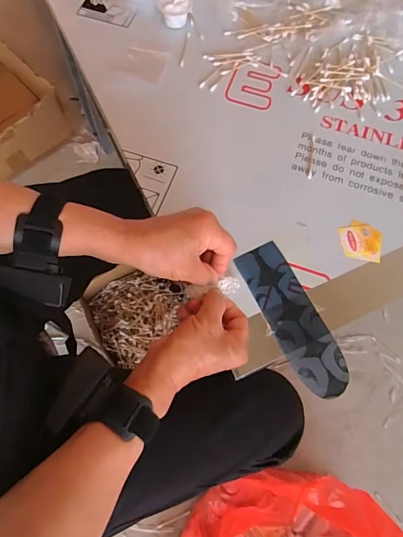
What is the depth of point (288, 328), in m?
0.445
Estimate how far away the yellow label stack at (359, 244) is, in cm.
48.0
